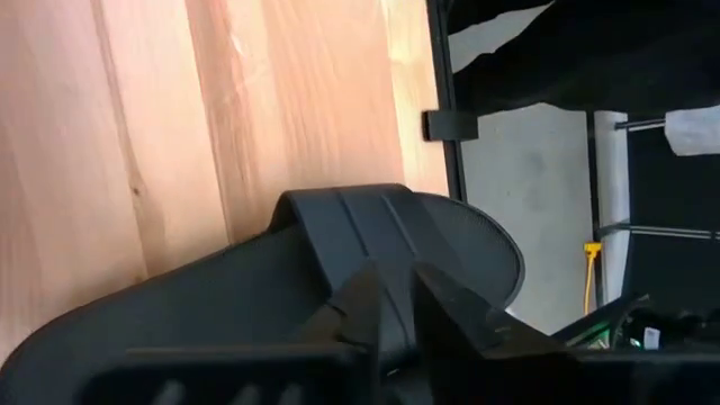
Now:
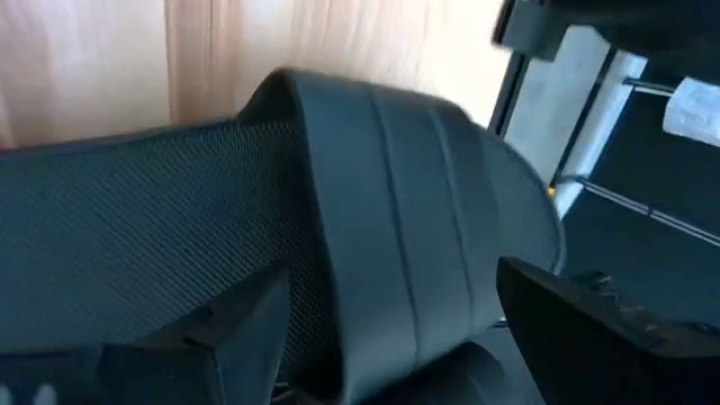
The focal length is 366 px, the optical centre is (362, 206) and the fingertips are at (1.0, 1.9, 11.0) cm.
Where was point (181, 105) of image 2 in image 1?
[234, 232]
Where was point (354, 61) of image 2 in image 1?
[333, 175]
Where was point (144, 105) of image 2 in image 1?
[213, 238]
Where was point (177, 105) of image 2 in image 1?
[231, 232]
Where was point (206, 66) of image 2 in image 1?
[244, 208]
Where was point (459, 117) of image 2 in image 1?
[403, 191]
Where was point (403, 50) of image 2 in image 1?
[365, 161]
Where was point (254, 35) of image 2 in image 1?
[267, 180]
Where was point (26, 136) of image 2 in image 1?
[153, 271]
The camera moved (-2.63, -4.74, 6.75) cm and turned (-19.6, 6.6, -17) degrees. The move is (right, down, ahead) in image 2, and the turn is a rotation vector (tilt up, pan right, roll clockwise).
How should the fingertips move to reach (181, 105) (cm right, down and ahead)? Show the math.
Same point in image 1: (234, 232)
Lens distortion: small
Without the rotation = (234, 232) rotated by (19.6, -6.6, 17) degrees = (194, 53)
Disparity in y = 53 - 105 = -52 px
Pixels from centre = 53 - 206 = -153 px
Depth = (focal length * move down - pixels from centre * move ahead) / disparity = (366 * (-4.74) - (-153) * 6.75) / (-52) = (-1734.84 - (-1032.75)) / (-52) = -702.09 / (-52) = 13.5 cm
Right of the camera = (x - centre x) * depth / focal length = (181 - 362) * 13.5 / 366 = -6.7 cm
Down from the camera = (y - centre y) * depth / focal length = (105 - 206) * 13.5 / 366 = -3.7 cm
Offset = (right, down, depth) - fingertips = (-6.7, -3.7, 13.5) - (1.0, 1.9, 11.0) = (-7.7, -5.6, 2.5) cm
Between the fingers? no
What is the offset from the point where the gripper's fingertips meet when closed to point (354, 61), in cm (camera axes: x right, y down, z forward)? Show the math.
Same point in image 1: (333, 175)
Lens distortion: small
Without the rotation = (333, 175) rotated by (19.6, -6.6, 17) degrees = (317, 25)
Disparity in x = 317 - 354 = -37 px
Pixels from centre = 317 - 362 = -45 px
Depth = (focal length * move right - pixels from centre * move ahead) / disparity = (366 * (-2.63) - (-45) * 6.75) / (-37) = (-962.58 - (-303.75)) / (-37) = -658.83 / (-37) = 17.8 cm
Right of the camera = (x - centre x) * depth / focal length = (354 - 362) * 17.8 / 366 = -0.4 cm
Down from the camera = (y - centre y) * depth / focal length = (61 - 206) * 17.8 / 366 = -7.1 cm
Offset = (right, down, depth) - fingertips = (-0.4, -7.1, 17.8) - (1.0, 1.9, 11.0) = (-1.4, -9.0, 6.8) cm
Between the fingers? no
